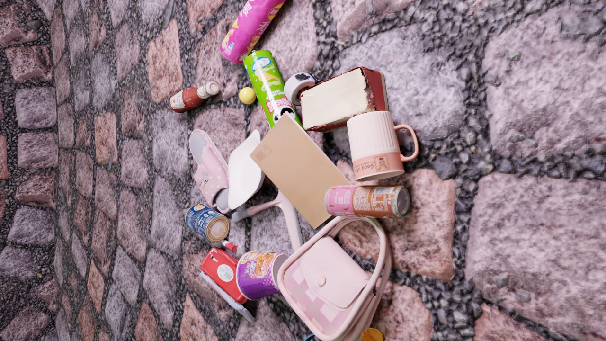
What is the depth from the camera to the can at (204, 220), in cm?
116.3
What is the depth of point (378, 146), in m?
0.701
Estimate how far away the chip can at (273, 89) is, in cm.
94.4
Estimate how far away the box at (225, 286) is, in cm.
112.4
